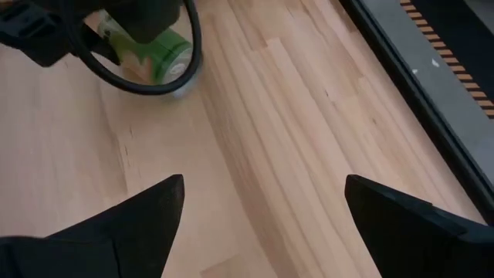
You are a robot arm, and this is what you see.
What horizontal-and-vertical displacement aligns the gripper with the green can? Reply in plain English. 10.2 centimetres to the left and 4.4 centimetres up, then it's aligned.
fingertips to the green can, forward component along the gripper's pointing direction only? Reply in plain English. The green can is 18.1 centimetres ahead.
